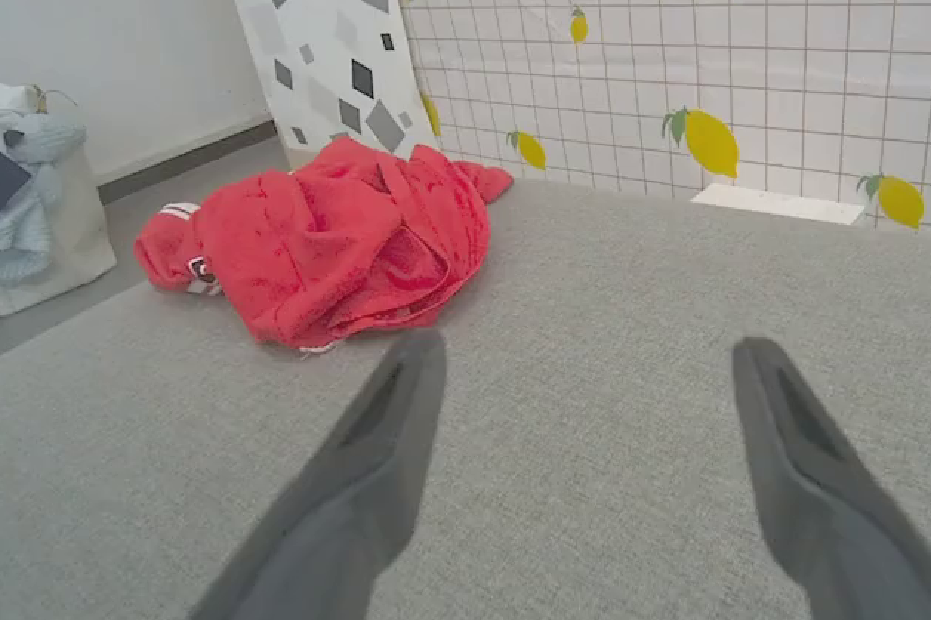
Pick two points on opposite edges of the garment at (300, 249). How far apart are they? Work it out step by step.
True span ≈ 20.3 cm
Edge pixels: (151, 280), (484, 211)
Span in the image = sqrt((484 - 151)^2 + (280 - 211)^2) = 340 px
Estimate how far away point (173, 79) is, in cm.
188.4
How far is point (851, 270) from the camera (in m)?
0.368
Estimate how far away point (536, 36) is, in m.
1.109
